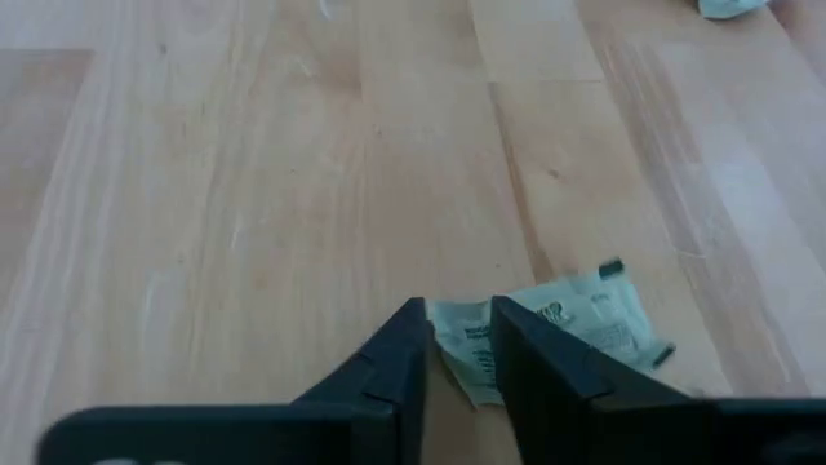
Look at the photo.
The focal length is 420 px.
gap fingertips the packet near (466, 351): 0.01 m
